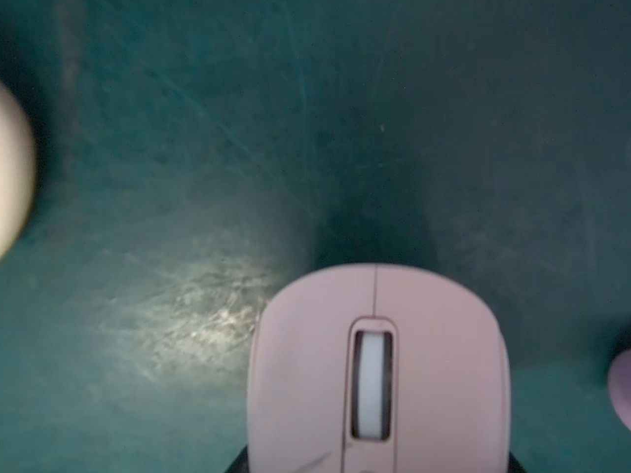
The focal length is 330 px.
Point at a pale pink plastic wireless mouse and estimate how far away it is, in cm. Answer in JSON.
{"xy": [378, 379], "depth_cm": 7.4}
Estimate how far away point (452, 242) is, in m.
0.105
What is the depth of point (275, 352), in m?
0.080
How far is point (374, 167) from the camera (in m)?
0.096
